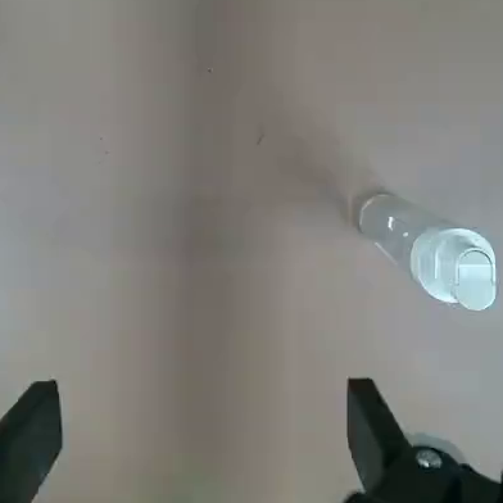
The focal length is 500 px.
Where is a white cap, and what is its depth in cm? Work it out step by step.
Location: (452, 258)
Opposite edges: (412, 269), (494, 269)
Apparent size = 494 − 412 = 82 px
Actual size ≈ 6.4 cm
Depth = focal length × actual size ÷ apparent size = 500 × 6.4 ÷ 82 = 39.0 cm
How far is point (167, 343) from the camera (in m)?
0.637
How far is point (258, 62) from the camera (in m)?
0.580
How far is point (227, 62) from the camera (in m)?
0.581
